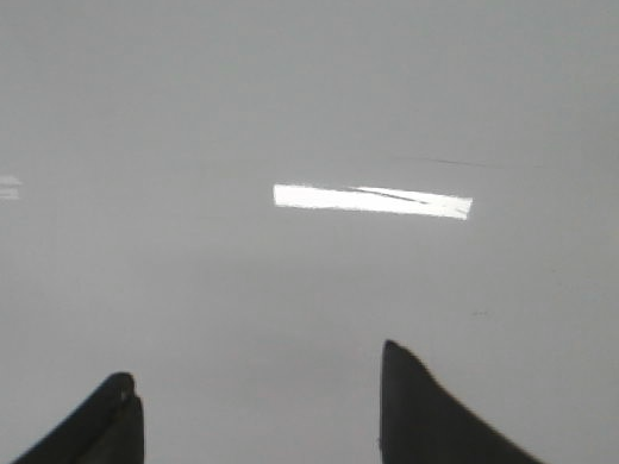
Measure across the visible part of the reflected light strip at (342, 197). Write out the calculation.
Real size ~ 12.9 cm
Endpoints: (273, 193), (469, 207)
Size in pixels = sqrt((469 - 273)**2 + (207 - 193)**2) = 196 px
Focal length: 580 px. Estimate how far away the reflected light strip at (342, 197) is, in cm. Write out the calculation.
Distance = focal length * real size / size in pixels = 580 * 12.9 / 196 = 38.2 cm
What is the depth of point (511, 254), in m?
0.382
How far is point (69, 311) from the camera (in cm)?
42.0
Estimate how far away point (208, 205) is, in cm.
40.5
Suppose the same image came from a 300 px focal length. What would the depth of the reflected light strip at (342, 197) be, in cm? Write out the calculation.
Distance = focal length * real size / size in pixels = 300 * 12.9 / 196 = 19.7 cm
